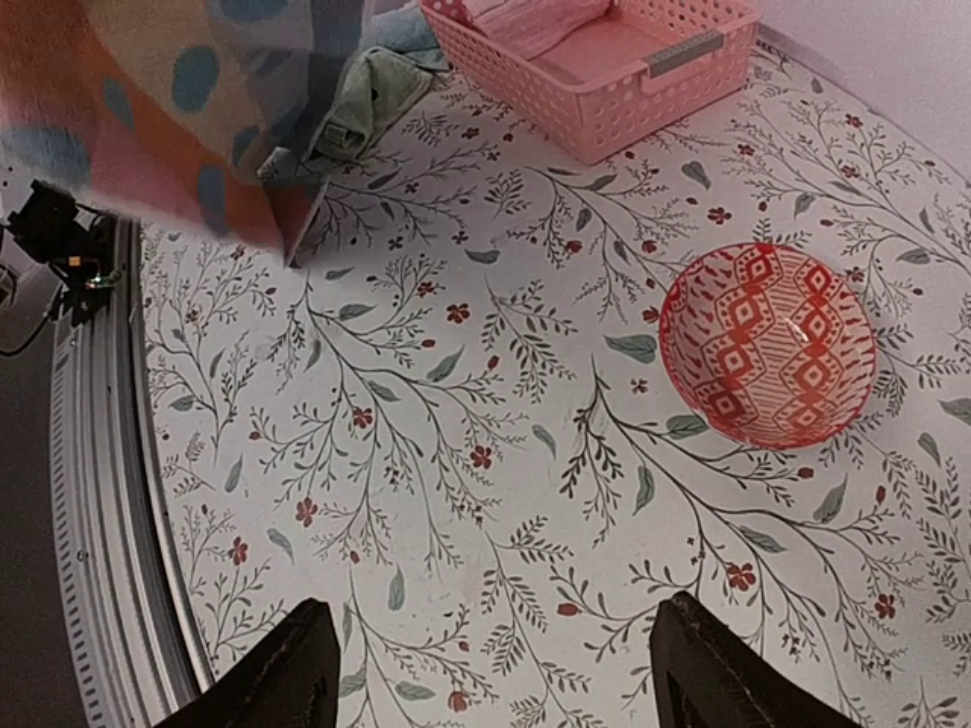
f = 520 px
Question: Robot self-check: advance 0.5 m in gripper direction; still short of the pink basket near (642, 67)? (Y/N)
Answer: N

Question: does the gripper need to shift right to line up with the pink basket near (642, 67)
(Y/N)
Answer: Y

